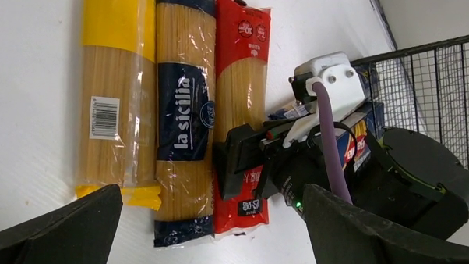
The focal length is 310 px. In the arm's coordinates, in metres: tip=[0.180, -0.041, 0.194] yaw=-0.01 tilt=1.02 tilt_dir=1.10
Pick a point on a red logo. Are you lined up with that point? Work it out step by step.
Red logo: pixel (245, 26)
Where the gripper would land if lowered straight down: (112, 171)
Offset right in the image ~ 0.151 m
Offset up in the image ~ 0.164 m
Image right, in the arm's axes = (cos(yaw), sin(yaw)) = (cos(-0.01), sin(-0.01)) = (1.000, -0.010)
Image up, in the arm's axes = (-sin(yaw), cos(yaw)) = (0.010, 1.000)
Move = offset right * image right + offset up * image up = 0.151 * (1.000, -0.010) + 0.164 * (0.010, 1.000) = (0.153, 0.162) m
New position = tip + move = (0.180, -0.041) + (0.153, 0.162) = (0.333, 0.121) m
Distance to move = sqrt(0.153**2 + 0.162**2) = 0.223 m
Lined up (within 0.02 m)? 0.223 >= 0.02, so no
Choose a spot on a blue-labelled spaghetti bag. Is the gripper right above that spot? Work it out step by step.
Blue-labelled spaghetti bag: pixel (185, 24)
Where the gripper would land if lowered straight down: (112, 171)
Offset right in the image ~ 0.075 m
Offset up in the image ~ 0.149 m
Image right, in the arm's axes = (cos(yaw), sin(yaw)) = (cos(-0.01), sin(-0.01)) = (1.000, -0.010)
Image up, in the arm's axes = (-sin(yaw), cos(yaw)) = (0.010, 1.000)
Move = offset right * image right + offset up * image up = 0.075 * (1.000, -0.010) + 0.149 * (0.010, 1.000) = (0.076, 0.148) m
New position = tip + move = (0.180, -0.041) + (0.076, 0.148) = (0.256, 0.107) m
Distance to move = sqrt(0.076**2 + 0.148**2) = 0.166 m
Lined up (within 0.02 m)? 0.166 >= 0.02, so no
